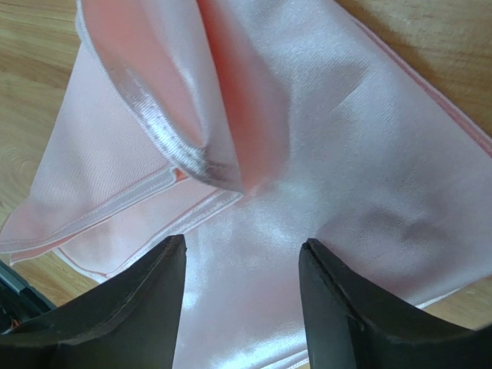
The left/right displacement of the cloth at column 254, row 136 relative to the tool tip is 5 mm to the right.
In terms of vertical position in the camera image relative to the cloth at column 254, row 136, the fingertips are further down.
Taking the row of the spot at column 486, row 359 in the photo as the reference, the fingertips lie above it.
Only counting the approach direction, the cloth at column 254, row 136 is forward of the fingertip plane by 28 mm.
